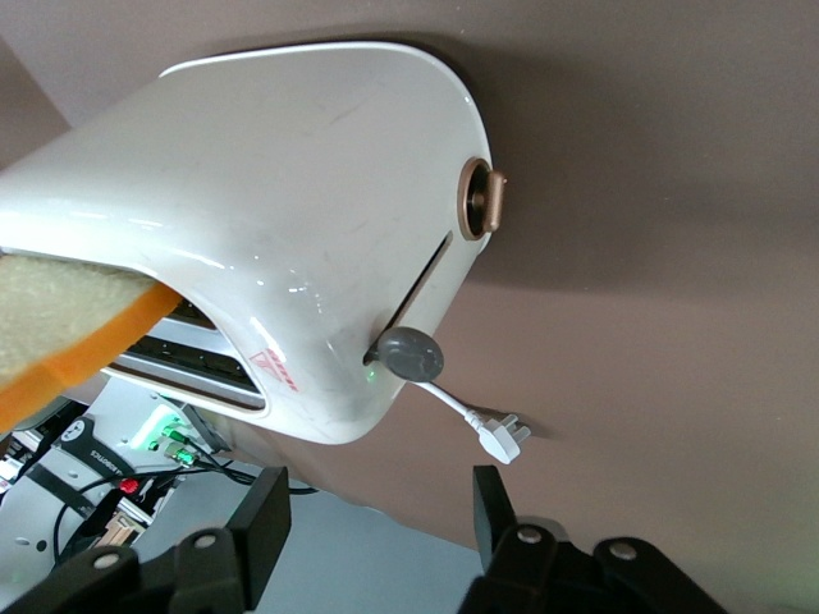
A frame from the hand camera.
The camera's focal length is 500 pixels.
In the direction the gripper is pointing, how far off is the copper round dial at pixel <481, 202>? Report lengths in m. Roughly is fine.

About 0.09 m.

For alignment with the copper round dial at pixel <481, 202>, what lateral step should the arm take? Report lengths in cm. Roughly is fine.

4 cm right, more or less.

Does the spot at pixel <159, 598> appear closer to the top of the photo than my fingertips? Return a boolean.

False.

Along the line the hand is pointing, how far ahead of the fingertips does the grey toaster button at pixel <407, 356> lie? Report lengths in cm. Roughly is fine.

That'd be 2 cm.

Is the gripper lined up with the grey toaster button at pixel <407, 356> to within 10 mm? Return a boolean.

False

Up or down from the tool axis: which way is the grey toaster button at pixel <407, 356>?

Shift up.

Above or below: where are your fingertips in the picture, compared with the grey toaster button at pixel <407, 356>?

In the picture, the fingertips are below the grey toaster button at pixel <407, 356>.

